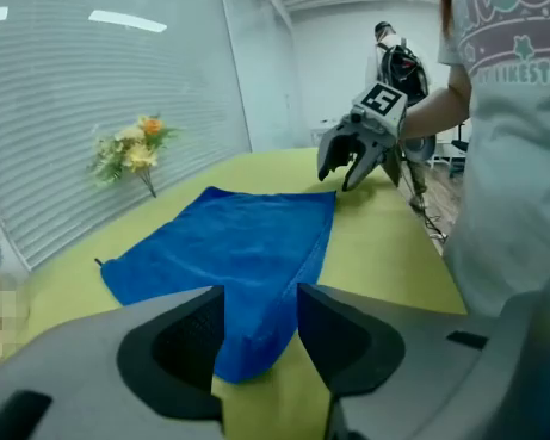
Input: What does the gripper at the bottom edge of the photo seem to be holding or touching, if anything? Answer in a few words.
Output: Seemingly the near end of the blue cloth.
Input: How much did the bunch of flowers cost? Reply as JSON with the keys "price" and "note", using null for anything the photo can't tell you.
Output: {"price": null, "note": "The photo doesn't show what the flowers cost."}
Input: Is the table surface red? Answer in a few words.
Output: No, it's yellow-green.
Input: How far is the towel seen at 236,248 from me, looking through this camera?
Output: About 23.0 centimetres
